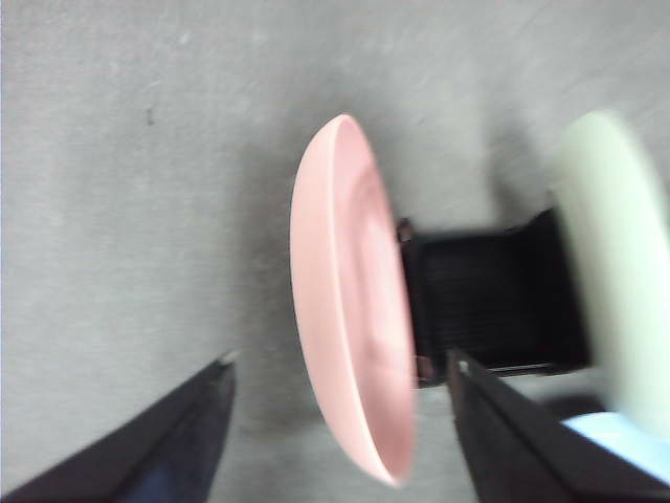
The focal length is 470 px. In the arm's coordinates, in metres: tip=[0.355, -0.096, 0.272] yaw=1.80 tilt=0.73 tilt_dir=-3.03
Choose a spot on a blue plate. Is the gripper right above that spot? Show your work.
Blue plate: pixel (628, 440)
Spot straight below the gripper: (326, 392)
Error right in the picture ~ 0.232 m
Error up in the picture ~ -0.021 m
Picture right, in the arm's axes = (cos(yaw), sin(yaw)) = (cos(1.80), sin(1.80)) = (-0.227, 0.974)
Picture up, in the arm's axes = (-sin(yaw), cos(yaw)) = (-0.974, -0.227)
Move = error right * picture right + error up * picture up = 0.232 * (-0.227, 0.974) + (-0.021) * (-0.974, -0.227) = (-0.032, 0.231) m
Goal = tip + move = (0.355, -0.096) + (-0.032, 0.231) = (0.323, 0.135) m
Distance to move = sqrt((-0.032)**2 + 0.231**2) = 0.233 m
Lined up (within 0.02 m)? 0.233 >= 0.02, so no
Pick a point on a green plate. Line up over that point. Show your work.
Green plate: pixel (618, 272)
Spot straight below the gripper: (326, 392)
Error right in the picture ~ 0.128 m
Error up in the picture ~ 0.049 m
Picture right, in the arm's axes = (cos(yaw), sin(yaw)) = (cos(1.80), sin(1.80)) = (-0.227, 0.974)
Picture up, in the arm's axes = (-sin(yaw), cos(yaw)) = (-0.974, -0.227)
Move = error right * picture right + error up * picture up = 0.128 * (-0.227, 0.974) + 0.049 * (-0.974, -0.227) = (-0.077, 0.114) m
Goal = tip + move = (0.355, -0.096) + (-0.077, 0.114) = (0.278, 0.018) m
Distance to move = sqrt((-0.077)**2 + 0.114**2) = 0.138 m
Already lined up (within 0.02 m)? 0.138 >= 0.02, so no
